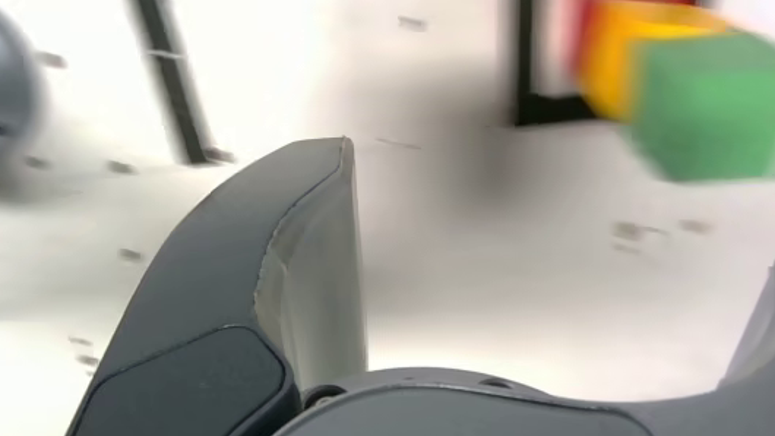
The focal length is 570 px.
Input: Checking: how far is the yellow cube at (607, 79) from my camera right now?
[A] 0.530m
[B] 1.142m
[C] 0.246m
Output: C
